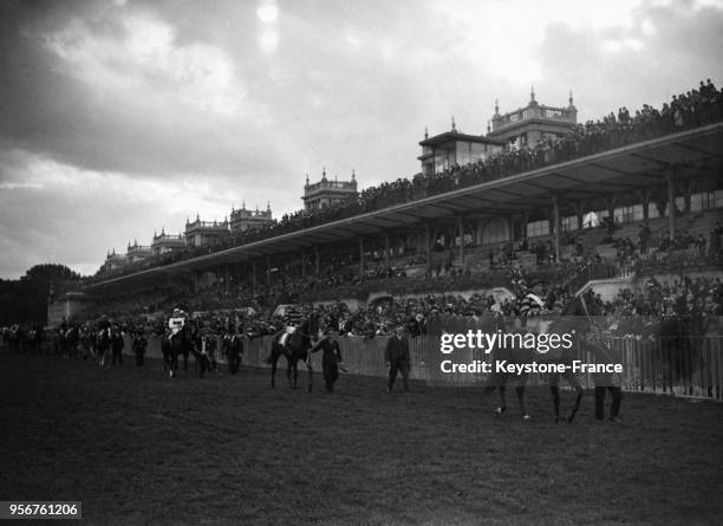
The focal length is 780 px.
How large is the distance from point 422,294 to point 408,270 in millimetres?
6739

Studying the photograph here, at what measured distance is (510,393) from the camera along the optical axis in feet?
58.2

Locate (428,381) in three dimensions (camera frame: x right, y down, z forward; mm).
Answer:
(1802, 3189, 20953)

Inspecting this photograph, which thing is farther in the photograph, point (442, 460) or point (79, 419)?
point (79, 419)

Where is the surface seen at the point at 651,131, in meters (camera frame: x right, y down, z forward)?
(9.04, -4.09, 24.20)

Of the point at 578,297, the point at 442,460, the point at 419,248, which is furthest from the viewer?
the point at 419,248

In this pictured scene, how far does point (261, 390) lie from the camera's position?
18.8 metres

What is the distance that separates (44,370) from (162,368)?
4019 millimetres

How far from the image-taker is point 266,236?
4888cm

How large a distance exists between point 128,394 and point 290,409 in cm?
481

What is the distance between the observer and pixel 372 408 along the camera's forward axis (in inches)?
581

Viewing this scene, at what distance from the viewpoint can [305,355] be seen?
1909 cm

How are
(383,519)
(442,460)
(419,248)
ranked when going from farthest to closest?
(419,248), (442,460), (383,519)

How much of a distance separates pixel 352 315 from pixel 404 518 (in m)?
23.7

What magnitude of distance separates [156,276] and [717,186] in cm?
5389

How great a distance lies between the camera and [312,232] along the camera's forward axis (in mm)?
43406

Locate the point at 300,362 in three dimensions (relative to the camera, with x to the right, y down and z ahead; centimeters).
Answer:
(-221, 360, 2819)

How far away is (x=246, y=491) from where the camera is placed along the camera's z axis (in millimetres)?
7656

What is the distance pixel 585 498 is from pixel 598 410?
5426 millimetres

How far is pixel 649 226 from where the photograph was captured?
96.9 feet

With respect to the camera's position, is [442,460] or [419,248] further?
[419,248]

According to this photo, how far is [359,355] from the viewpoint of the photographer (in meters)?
24.6

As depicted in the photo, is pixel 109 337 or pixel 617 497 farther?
pixel 109 337
